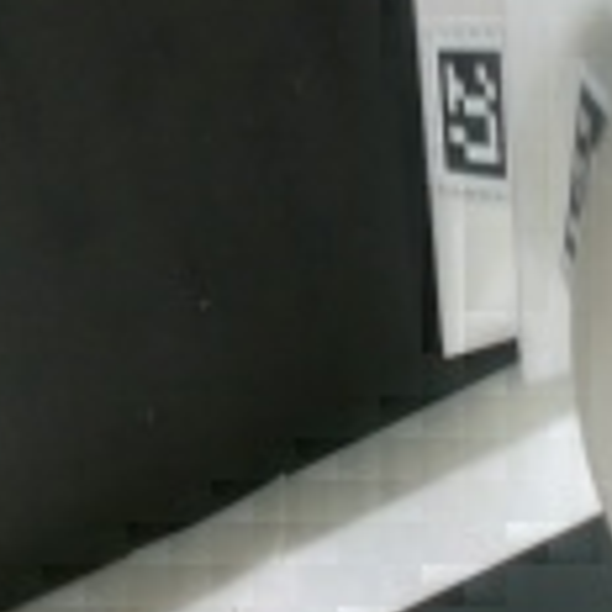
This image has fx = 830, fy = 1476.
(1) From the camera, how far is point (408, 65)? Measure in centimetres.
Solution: approx. 24cm
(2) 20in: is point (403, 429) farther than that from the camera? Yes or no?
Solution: no
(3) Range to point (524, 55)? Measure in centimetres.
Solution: approx. 18cm
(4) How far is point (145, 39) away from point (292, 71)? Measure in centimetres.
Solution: approx. 4cm
